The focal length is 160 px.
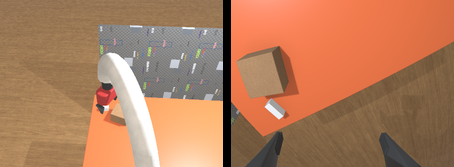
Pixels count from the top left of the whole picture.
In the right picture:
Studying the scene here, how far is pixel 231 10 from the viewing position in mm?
252

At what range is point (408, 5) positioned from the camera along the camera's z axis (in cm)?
29.7

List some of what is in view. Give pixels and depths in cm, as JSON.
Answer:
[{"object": "block", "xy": [275, 108], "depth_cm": 33.7}, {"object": "box", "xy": [263, 72], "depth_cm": 26.7}]

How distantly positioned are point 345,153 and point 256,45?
4.788 ft

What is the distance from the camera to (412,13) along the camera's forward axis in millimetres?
305

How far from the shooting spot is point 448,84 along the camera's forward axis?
51.03 inches

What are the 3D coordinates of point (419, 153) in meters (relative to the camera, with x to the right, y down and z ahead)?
(0.973, 0.830, 1.685)

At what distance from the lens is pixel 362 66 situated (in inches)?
13.56

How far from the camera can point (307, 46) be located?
0.312 m

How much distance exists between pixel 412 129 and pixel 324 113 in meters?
0.907

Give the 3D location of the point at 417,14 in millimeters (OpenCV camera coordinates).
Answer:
(168, -152, 306)

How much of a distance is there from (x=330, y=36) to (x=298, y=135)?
4.023 ft

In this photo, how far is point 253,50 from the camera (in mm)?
298

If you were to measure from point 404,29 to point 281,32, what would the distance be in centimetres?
25.6

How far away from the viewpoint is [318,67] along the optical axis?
0.334 m
